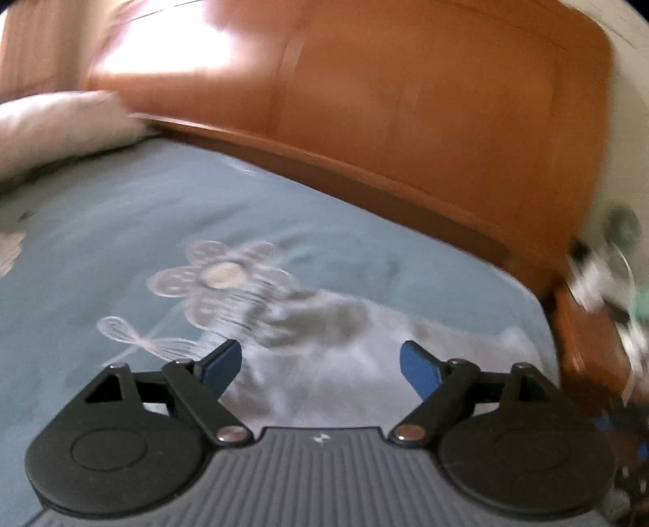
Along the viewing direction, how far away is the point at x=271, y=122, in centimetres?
53.5 centimetres
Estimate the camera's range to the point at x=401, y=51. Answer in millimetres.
380 millimetres
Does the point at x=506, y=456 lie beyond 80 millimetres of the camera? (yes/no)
no
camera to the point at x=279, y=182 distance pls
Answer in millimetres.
527 millimetres
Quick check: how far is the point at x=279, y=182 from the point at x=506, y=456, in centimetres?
53.5 centimetres
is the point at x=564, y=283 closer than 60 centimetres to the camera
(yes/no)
yes
